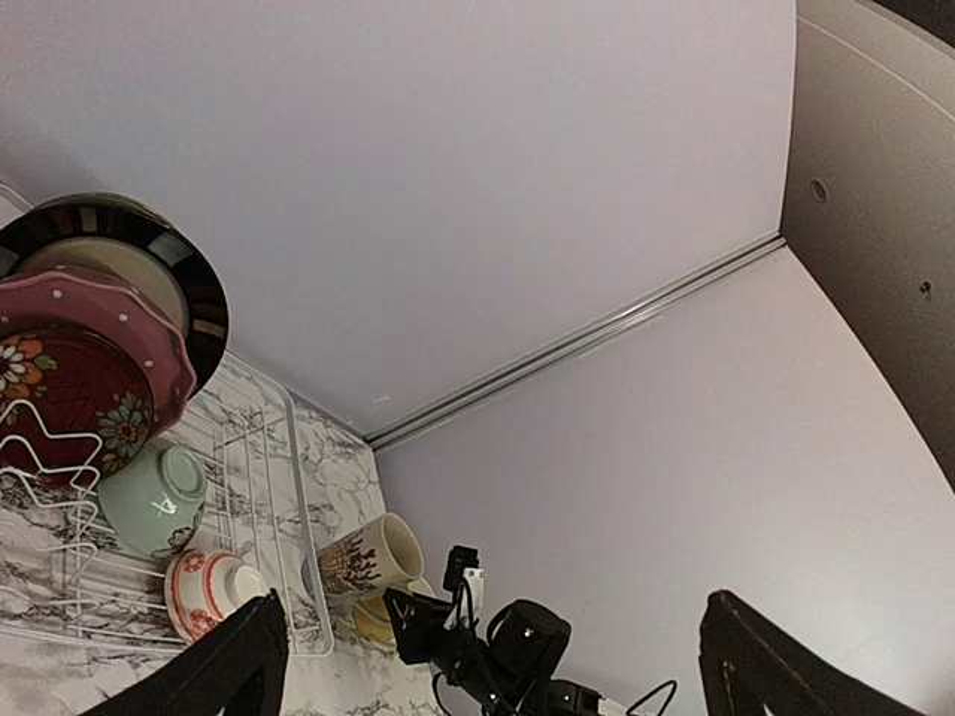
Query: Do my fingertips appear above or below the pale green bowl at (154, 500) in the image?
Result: Below
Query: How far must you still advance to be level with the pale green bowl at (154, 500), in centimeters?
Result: Around 20.8 centimeters
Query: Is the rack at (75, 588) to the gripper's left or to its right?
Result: Left
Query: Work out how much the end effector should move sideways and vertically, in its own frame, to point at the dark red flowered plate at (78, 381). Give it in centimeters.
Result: Left: 29.9 centimeters; down: 4.0 centimeters
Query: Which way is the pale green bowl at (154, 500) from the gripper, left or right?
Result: Left
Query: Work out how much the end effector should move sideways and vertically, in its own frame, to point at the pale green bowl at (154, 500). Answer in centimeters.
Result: Left: 28.0 centimeters; down: 15.9 centimeters
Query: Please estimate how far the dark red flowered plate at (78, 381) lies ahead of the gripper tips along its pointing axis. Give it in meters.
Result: Around 0.190 meters
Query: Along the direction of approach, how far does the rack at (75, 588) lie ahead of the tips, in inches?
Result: Around 4.8 inches
